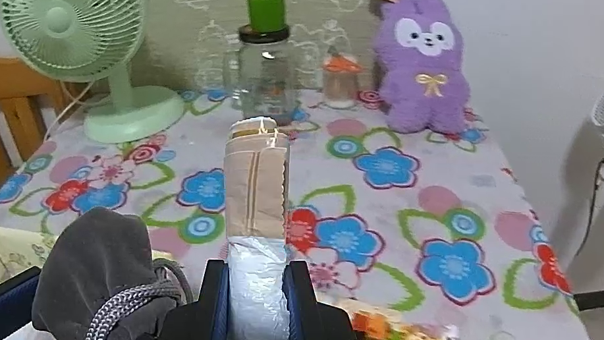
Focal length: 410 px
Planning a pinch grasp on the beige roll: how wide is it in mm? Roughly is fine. Around 19 mm, I'd say.
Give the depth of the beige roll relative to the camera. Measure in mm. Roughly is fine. 113 mm or so.
